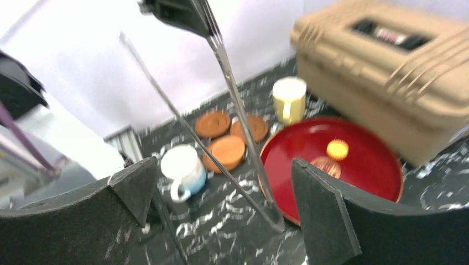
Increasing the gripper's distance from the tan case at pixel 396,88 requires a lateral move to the left.
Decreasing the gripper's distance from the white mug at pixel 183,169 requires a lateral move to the left.
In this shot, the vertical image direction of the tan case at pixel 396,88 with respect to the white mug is up.
